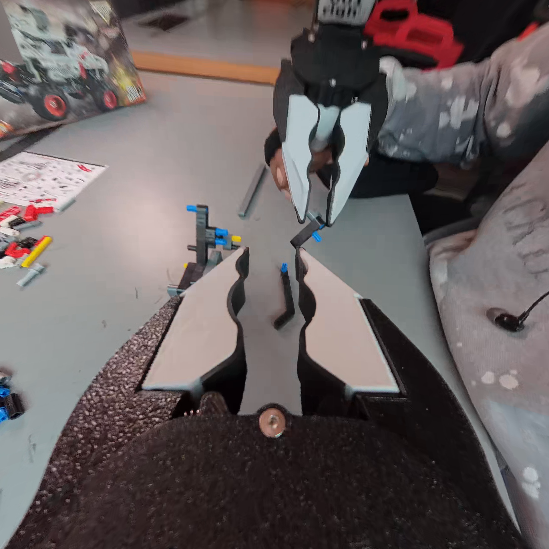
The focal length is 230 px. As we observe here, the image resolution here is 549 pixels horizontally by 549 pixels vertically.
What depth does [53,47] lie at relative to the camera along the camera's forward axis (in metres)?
0.346

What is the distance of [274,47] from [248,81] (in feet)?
0.631

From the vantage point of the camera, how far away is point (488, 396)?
16.1 centimetres

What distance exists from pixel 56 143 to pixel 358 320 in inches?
20.55

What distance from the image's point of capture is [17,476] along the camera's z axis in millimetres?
141

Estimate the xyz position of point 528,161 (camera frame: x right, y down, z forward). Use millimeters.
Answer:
(365, -163, 332)

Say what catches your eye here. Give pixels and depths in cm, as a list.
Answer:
- long grey beam (252, 190): 31.3 cm
- black angled beam (286, 294): 22.1 cm
- instruction sheet (38, 178): 31.3 cm
- partly built assembly (208, 243): 19.0 cm

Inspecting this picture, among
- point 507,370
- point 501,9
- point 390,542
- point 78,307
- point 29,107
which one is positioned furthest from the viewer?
point 501,9

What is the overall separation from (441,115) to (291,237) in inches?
9.99

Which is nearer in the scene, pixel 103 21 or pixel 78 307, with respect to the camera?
pixel 78 307

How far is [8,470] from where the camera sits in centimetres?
14.3

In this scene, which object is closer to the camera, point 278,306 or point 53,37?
point 278,306

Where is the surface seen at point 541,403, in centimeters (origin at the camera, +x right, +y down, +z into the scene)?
(16.3, 7.8, 14.0)

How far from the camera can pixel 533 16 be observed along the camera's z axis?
44.7 centimetres

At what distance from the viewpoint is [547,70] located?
23.8cm

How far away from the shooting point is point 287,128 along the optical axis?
0.187 meters

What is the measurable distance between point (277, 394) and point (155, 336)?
0.130 metres

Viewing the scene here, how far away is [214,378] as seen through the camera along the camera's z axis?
0.216ft
